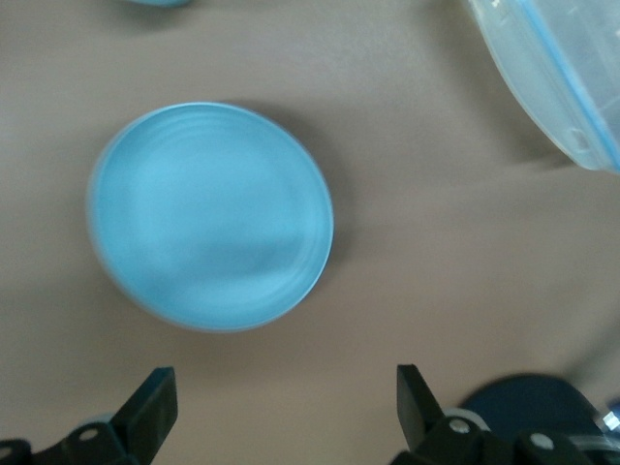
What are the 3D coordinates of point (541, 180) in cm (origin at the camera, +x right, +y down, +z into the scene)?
(19.9, -4.6, 32.3)

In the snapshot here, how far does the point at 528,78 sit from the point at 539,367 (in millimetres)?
304

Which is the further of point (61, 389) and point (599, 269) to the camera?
point (61, 389)

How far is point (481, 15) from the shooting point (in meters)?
0.255

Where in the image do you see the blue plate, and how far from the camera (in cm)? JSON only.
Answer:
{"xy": [213, 214], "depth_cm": 32.9}

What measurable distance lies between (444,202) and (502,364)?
0.652ft

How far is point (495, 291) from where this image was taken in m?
0.363

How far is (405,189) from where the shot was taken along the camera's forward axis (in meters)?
0.324

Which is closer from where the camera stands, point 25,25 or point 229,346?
point 25,25

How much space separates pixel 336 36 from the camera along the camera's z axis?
0.280 meters

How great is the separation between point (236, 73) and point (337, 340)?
264 mm

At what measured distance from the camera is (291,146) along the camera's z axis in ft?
1.002

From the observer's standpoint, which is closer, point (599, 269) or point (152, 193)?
point (152, 193)

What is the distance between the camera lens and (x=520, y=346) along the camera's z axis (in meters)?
0.387

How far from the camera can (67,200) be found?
1.059 feet

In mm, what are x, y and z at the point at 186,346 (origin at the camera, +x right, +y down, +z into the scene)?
(-128, 114, 380)

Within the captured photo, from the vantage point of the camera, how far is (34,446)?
1.384ft

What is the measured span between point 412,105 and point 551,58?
0.323ft
